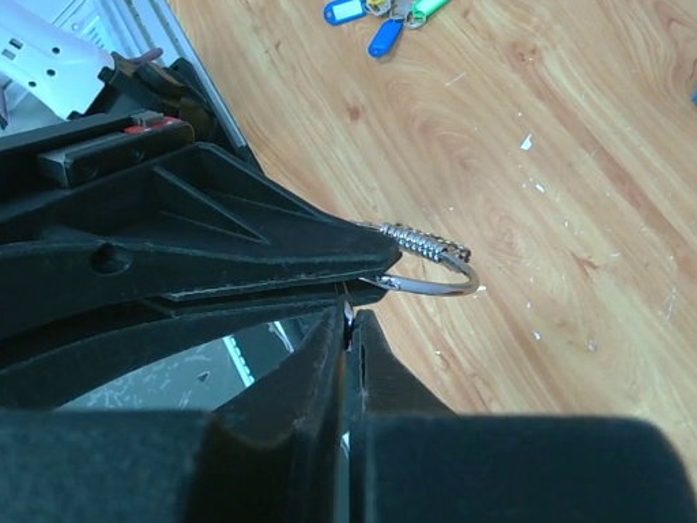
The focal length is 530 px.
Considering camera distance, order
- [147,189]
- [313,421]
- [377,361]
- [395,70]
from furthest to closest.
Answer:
[395,70] > [147,189] > [377,361] > [313,421]

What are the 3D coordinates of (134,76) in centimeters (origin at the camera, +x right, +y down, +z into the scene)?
(-18.6, -16.0, 46.4)

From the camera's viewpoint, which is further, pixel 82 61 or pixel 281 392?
pixel 82 61

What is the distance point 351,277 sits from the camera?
0.159 m

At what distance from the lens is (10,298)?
0.401 feet

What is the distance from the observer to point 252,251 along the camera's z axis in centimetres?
15.2

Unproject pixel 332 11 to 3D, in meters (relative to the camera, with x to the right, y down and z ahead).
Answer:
(-0.016, -0.260, 0.547)

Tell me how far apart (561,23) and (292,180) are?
0.967 feet

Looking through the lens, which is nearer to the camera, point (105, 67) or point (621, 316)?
point (621, 316)

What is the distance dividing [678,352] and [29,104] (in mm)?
797

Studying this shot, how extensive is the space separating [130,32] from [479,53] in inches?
17.95

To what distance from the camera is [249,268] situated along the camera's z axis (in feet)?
0.486

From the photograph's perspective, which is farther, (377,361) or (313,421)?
(377,361)

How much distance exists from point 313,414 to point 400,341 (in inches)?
16.30

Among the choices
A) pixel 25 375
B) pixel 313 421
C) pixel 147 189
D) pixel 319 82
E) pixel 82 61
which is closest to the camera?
pixel 313 421

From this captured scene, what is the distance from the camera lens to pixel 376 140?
20.38 inches

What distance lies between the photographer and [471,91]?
1.583 feet

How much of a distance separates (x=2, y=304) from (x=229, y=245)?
56 mm

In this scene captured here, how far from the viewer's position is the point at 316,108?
21.70 inches

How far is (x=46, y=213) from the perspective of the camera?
0.450ft

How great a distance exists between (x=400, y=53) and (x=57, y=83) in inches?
12.07

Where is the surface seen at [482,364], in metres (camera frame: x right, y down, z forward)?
(0.115, 0.088, 0.451)

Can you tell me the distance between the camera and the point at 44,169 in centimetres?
15.1
